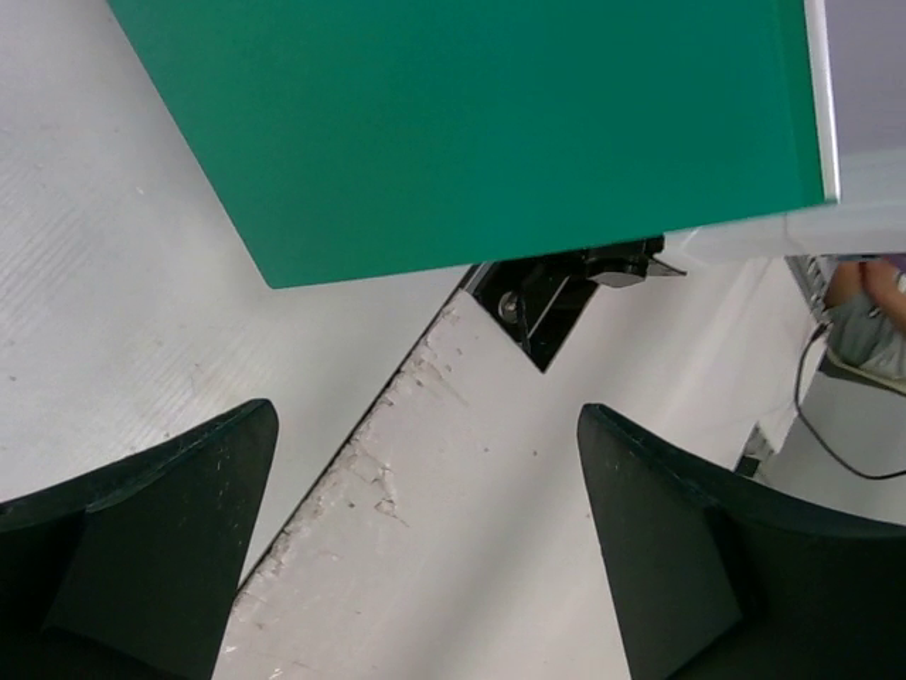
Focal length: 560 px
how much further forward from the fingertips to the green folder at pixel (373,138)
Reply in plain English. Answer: The fingertips would draw level with the green folder at pixel (373,138) after a forward move of 8.5 centimeters.
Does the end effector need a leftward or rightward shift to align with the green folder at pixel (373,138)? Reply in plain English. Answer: Measured against the claw, the green folder at pixel (373,138) lies left.
